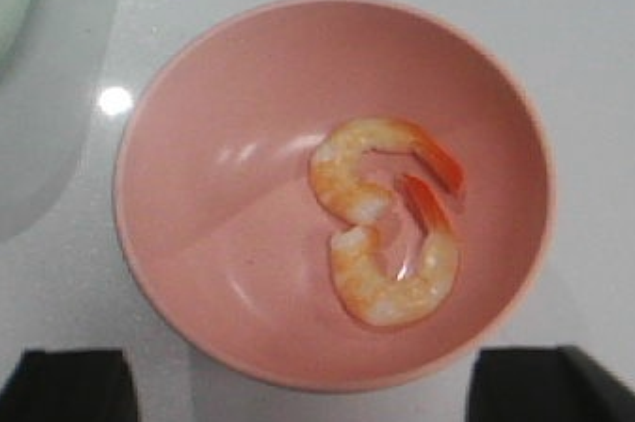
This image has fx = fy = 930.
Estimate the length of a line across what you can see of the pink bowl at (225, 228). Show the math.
True span ≈ 13.3 cm
Opposite edges: (115, 194), (553, 194)
Span in the image = 553 - 115 = 438 px
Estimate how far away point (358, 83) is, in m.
0.334
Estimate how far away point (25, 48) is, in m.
0.380
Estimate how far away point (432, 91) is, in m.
0.326
